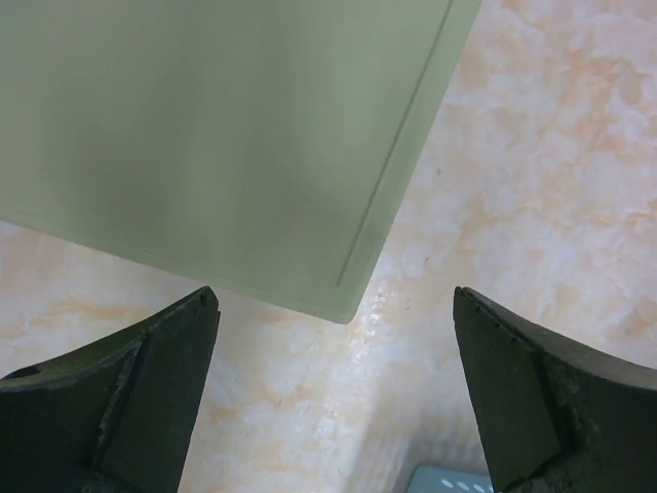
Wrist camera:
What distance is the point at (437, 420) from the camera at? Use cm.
Approx. 30.2 centimeters.

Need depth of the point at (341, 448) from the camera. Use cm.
Approx. 28.5 centimeters.

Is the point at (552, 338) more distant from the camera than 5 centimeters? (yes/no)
Yes.

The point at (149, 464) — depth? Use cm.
Approx. 9.6 centimeters.

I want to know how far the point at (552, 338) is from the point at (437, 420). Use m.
Approx. 0.236 meters.

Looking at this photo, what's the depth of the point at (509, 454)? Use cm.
Approx. 10.1 centimeters.

